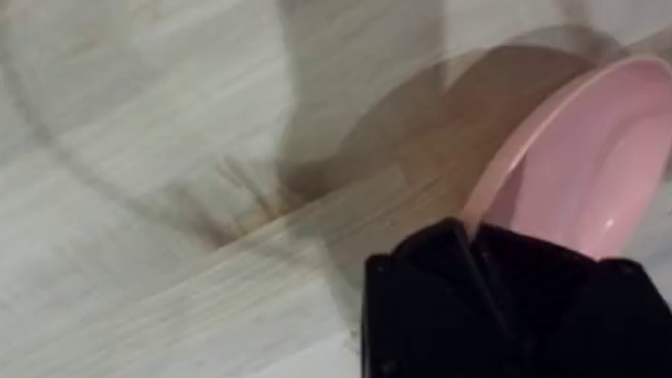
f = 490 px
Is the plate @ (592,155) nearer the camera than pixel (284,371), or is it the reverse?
the plate @ (592,155)
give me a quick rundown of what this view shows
A pink dish is at the gripper's jaws on the right side of the view. Behind it is a pale wood-grain surface with soft shadows across it, and the image is a bit blurry.
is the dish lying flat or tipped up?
Tipped up at an angle
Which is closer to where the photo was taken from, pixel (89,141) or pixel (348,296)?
Pixel (89,141), I think.
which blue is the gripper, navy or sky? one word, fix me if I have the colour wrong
Black
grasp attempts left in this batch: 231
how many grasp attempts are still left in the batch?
There are 231 grasp attempts left in the batch.
